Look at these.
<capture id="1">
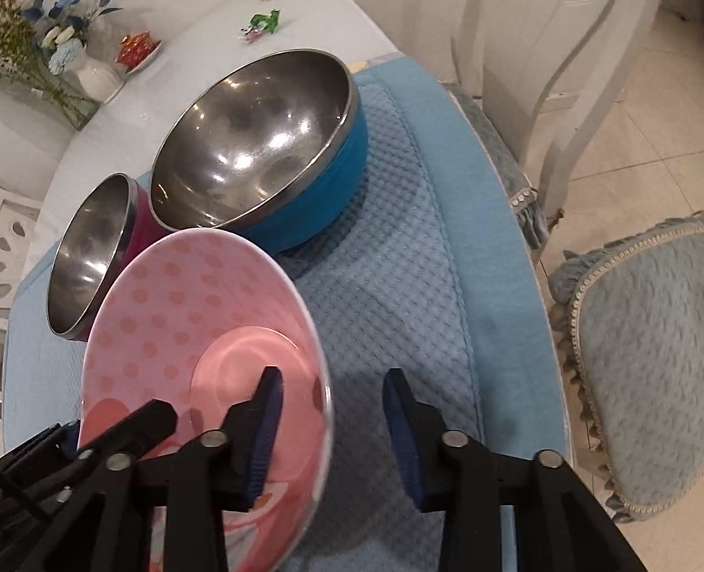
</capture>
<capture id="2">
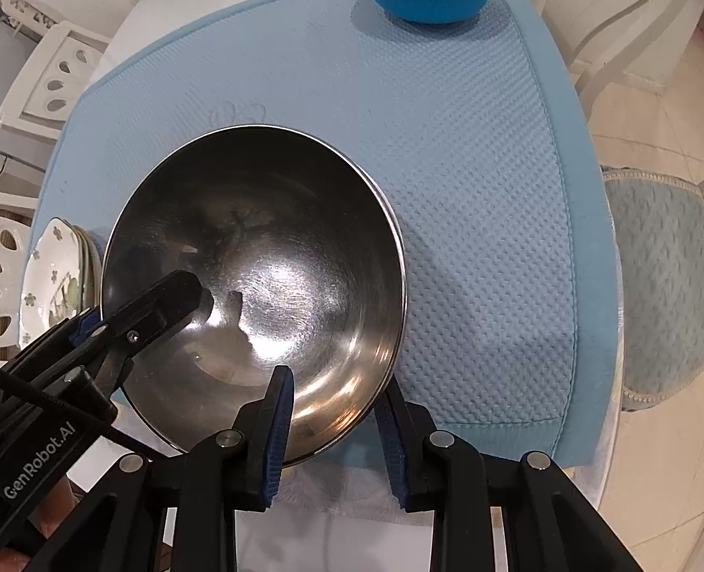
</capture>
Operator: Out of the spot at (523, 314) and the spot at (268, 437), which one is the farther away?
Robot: the spot at (523, 314)
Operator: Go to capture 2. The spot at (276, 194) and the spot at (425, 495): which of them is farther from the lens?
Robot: the spot at (276, 194)
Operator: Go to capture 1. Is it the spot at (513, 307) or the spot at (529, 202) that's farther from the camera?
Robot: the spot at (529, 202)
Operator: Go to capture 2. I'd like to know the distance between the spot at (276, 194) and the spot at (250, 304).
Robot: 56 mm
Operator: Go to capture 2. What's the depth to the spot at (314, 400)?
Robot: 131 mm
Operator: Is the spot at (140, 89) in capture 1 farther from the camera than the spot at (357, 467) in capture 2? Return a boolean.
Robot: true
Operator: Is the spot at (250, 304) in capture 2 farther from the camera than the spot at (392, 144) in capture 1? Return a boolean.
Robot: false
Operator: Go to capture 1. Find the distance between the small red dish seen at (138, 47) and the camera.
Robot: 460 mm
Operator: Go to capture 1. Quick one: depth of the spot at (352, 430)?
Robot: 135 mm
